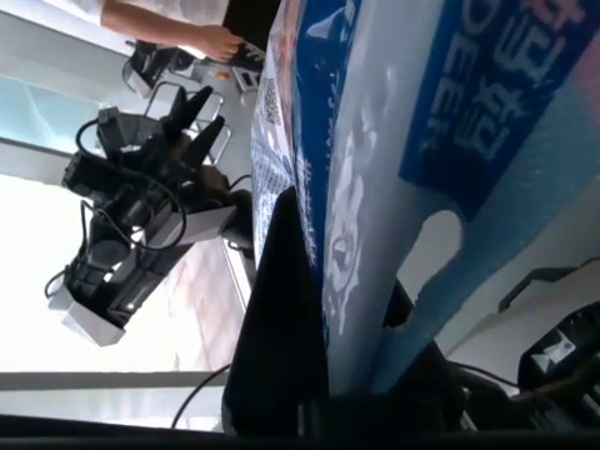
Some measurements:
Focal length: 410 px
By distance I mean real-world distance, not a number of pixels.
point (173,190) to point (179,163) dist:
41 mm
point (64,299) distance from lens:
645 mm
estimated depth of point (114,239):
604 mm
depth diff point (173,190) - point (318,99):
516 mm
distance camera to point (151,165):
572 mm
point (114,239) distance from point (64,299):
150 mm
dist point (318,99) to point (151,165):
549 mm
